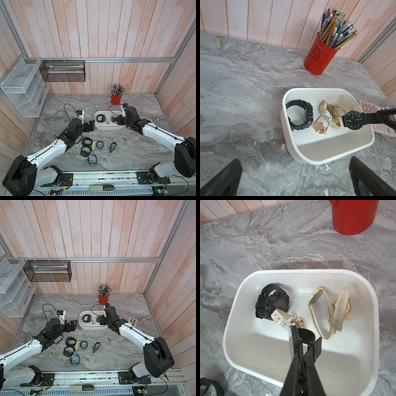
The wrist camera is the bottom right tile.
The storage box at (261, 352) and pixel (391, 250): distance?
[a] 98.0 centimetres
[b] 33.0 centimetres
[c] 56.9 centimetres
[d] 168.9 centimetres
b
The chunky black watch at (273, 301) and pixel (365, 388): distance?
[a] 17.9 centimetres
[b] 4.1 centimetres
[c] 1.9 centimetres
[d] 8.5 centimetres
a
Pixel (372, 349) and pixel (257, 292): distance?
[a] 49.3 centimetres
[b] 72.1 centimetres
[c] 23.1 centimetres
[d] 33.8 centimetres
c
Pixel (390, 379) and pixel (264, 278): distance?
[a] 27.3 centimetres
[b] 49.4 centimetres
a
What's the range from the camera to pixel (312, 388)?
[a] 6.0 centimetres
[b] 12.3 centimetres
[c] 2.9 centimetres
a
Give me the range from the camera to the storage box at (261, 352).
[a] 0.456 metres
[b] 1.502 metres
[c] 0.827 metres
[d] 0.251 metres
d
